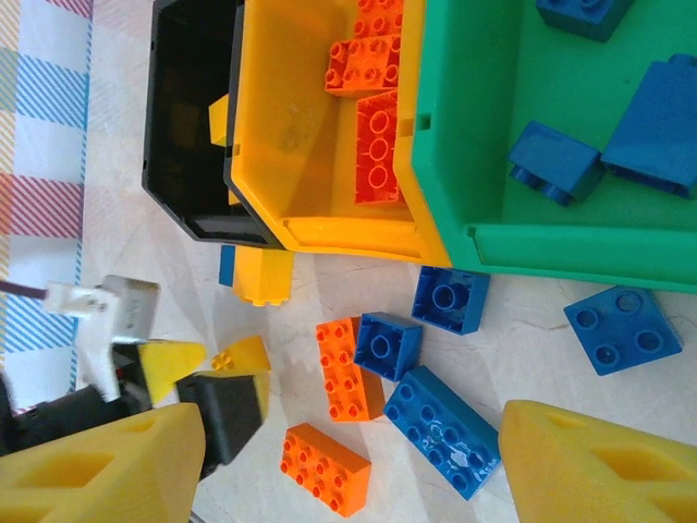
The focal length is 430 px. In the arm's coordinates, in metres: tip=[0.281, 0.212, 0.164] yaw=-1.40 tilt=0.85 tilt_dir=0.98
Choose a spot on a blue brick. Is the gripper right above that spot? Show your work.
Blue brick: at (449, 433)
Where the gripper would land: (547, 352)
Error right in the picture ≈ -0.045 m
Error up in the picture ≈ -0.043 m
Picture right, in the arm's axes = (cos(yaw), sin(yaw)) = (cos(-1.40), sin(-1.40)) = (0.170, -0.985)
Picture up, in the arm's axes = (-sin(yaw), cos(yaw)) = (0.985, 0.170)
Move = error right · picture right + error up · picture up = -0.045 · (0.170, -0.985) + (-0.043) · (0.985, 0.170) = (-0.050, 0.037) m
Goal = tip + move = (0.281, 0.212) + (-0.050, 0.037) = (0.231, 0.249) m
Length of the move = √((-0.050)² + 0.037²) = 0.062 m
Lined up (within 0.02 m)? 0.062 ≥ 0.02, so no
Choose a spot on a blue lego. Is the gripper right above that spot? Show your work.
Blue lego: at (388, 349)
Where the gripper would land: (547, 352)
Error right in the picture ≈ -0.079 m
Error up in the picture ≈ -0.002 m
Picture right, in the arm's axes = (cos(yaw), sin(yaw)) = (cos(-1.40), sin(-1.40)) = (0.170, -0.985)
Picture up, in the arm's axes = (-sin(yaw), cos(yaw)) = (0.985, 0.170)
Move = error right · picture right + error up · picture up = -0.079 · (0.170, -0.985) + (-0.002) · (0.985, 0.170) = (-0.015, 0.077) m
Goal = tip + move = (0.281, 0.212) + (-0.015, 0.077) = (0.266, 0.289) m
Length of the move = √((-0.015)² + 0.077²) = 0.078 m
Lined up (within 0.02 m)? 0.078 ≥ 0.02, so no
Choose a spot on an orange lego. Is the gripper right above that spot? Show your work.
Orange lego: at (325, 467)
Where the gripper would land: (547, 352)
Error right in the picture ≈ -0.133 m
Error up in the picture ≈ -0.081 m
Picture right, in the arm's axes = (cos(yaw), sin(yaw)) = (cos(-1.40), sin(-1.40)) = (0.170, -0.985)
Picture up, in the arm's axes = (-sin(yaw), cos(yaw)) = (0.985, 0.170)
Move = error right · picture right + error up · picture up = -0.133 · (0.170, -0.985) + (-0.081) · (0.985, 0.170) = (-0.102, 0.117) m
Goal = tip + move = (0.281, 0.212) + (-0.102, 0.117) = (0.179, 0.329) m
Length of the move = √((-0.102)² + 0.117²) = 0.155 m
Lined up (within 0.02 m)? 0.155 ≥ 0.02, so no
